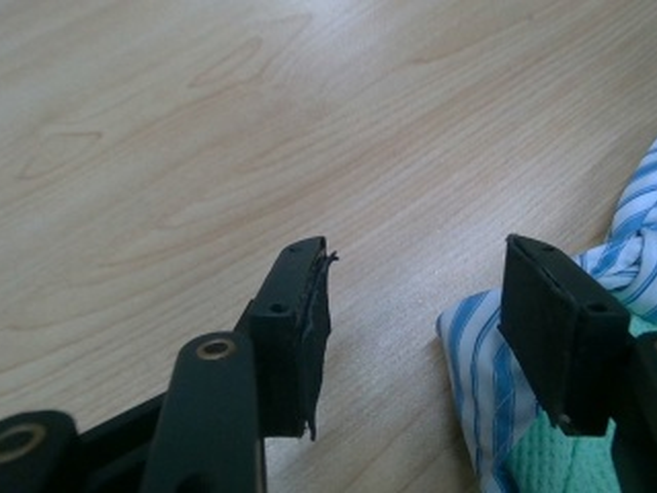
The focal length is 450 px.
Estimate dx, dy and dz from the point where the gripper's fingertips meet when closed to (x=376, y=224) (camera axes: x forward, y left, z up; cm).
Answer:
(3.9, 0.4, 1.5)

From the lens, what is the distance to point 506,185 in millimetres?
153

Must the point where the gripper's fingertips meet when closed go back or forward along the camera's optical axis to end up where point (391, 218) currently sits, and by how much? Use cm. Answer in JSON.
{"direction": "forward", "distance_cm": 4.0}

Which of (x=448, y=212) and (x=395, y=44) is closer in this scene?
(x=448, y=212)

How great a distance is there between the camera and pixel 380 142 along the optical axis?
0.540ft

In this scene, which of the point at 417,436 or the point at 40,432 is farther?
the point at 417,436

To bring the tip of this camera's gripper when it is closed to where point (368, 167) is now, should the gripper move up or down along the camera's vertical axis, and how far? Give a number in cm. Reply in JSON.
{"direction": "up", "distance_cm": 3.6}

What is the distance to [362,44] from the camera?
18.5 centimetres

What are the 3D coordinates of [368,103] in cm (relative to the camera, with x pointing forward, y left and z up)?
(17.2, -1.6, 5.5)

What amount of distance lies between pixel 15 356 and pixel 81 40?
132 millimetres

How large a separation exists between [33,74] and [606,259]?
0.223 metres

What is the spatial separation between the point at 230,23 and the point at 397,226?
0.390 ft

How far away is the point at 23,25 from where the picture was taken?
0.202 meters

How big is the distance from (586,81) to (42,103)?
0.215 meters

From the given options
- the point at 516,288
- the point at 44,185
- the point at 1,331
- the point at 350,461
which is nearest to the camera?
the point at 516,288

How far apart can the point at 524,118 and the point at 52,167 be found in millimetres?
176

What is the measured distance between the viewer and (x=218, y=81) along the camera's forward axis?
0.182 meters

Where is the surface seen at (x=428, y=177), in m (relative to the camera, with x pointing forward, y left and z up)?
(0.157, -0.036, 0.025)

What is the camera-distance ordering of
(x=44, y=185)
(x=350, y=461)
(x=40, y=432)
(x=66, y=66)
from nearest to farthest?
(x=40, y=432) → (x=350, y=461) → (x=44, y=185) → (x=66, y=66)

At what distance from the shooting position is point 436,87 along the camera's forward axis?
0.173 metres

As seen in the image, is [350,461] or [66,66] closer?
[350,461]

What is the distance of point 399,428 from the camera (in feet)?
0.410

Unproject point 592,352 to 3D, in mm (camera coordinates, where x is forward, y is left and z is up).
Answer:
(64, -40, -16)

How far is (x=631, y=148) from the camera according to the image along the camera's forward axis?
0.510 feet

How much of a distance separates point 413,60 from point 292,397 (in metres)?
0.151

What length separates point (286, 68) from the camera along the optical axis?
18.3 centimetres

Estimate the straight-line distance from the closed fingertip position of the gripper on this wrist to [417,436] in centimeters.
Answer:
4.8
